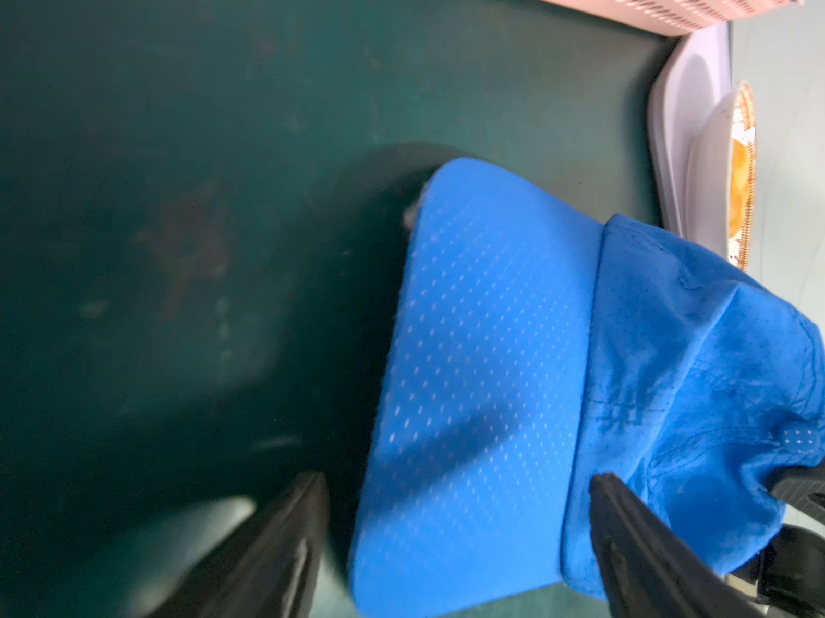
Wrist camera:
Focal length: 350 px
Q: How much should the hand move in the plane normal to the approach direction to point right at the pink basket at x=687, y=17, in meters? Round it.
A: Shift 0.15 meters right and 0.13 meters up.
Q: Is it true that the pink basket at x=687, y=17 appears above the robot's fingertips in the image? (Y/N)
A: Y.
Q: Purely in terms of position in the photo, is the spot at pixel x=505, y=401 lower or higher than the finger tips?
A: In the photo, the spot at pixel x=505, y=401 appears higher than the finger tips.
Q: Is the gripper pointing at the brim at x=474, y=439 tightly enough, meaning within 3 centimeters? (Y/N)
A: Y
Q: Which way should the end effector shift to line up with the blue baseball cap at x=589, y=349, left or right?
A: I'd say right.
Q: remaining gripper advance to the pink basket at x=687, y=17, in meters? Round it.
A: I'd say 0.21 meters.
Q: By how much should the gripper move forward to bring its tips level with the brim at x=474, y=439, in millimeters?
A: The brim at x=474, y=439: 6 millimeters.
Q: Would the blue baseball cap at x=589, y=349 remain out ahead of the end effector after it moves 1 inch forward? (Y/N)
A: Y
